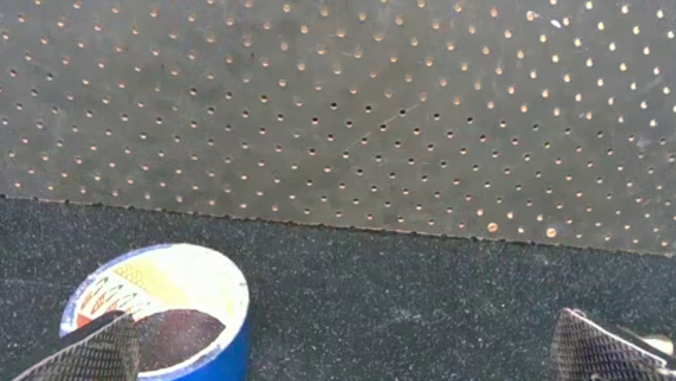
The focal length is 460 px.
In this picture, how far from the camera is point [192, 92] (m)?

0.335 m

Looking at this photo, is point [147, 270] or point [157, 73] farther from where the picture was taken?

Point [157, 73]

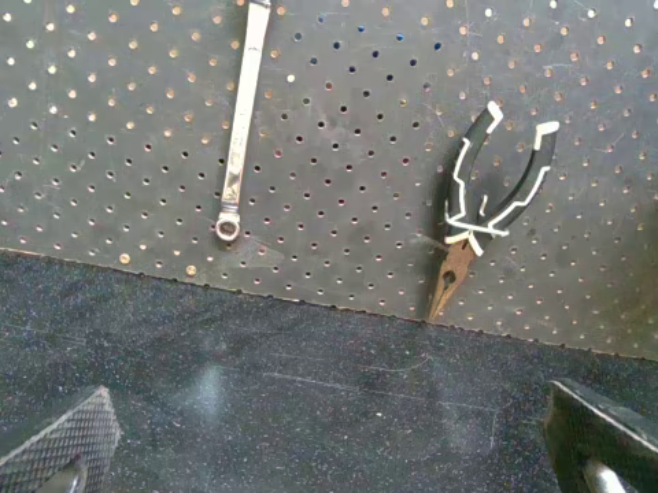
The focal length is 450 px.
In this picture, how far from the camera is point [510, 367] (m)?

0.354 m

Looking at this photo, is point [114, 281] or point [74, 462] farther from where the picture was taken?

Point [114, 281]

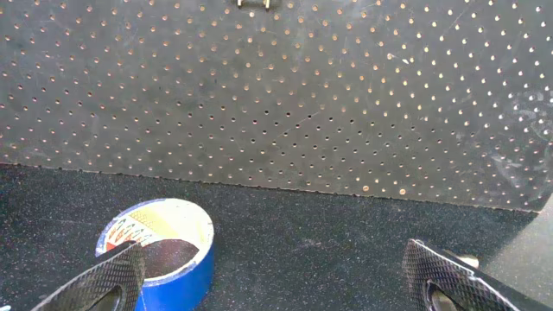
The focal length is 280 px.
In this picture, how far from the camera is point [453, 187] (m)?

0.380 m

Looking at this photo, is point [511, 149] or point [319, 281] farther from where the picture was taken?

Point [511, 149]

